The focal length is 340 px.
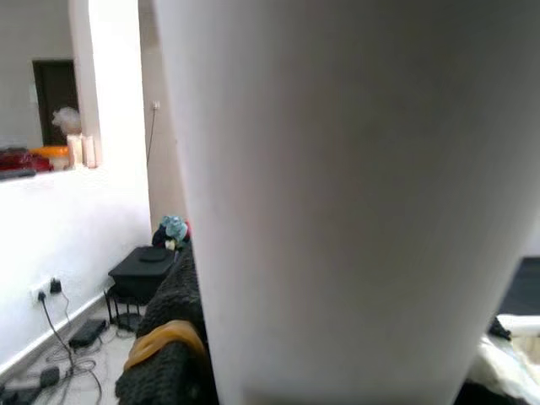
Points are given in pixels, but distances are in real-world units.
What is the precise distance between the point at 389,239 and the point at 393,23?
0.093 ft

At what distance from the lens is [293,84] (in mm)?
47

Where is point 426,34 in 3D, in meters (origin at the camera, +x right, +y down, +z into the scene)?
(0.020, -0.021, 0.043)

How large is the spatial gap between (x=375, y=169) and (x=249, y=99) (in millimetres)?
20

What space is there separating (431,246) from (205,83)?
4.1 centimetres

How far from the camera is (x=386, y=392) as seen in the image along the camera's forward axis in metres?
0.07

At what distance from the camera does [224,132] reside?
51 millimetres

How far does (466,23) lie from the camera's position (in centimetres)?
4.3

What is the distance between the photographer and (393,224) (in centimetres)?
4.7

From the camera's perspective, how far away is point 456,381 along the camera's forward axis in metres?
0.06

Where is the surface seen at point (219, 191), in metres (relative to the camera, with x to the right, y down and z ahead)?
(-0.008, -0.001, 0.054)

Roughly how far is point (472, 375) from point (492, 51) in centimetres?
5.8

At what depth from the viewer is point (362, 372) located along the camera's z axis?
58 millimetres

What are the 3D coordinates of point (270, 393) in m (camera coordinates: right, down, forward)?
(0.000, 0.038, 0.065)

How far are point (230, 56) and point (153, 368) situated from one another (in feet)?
0.23

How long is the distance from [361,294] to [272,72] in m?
0.04

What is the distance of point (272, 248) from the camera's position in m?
0.05

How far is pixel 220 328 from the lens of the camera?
0.204ft
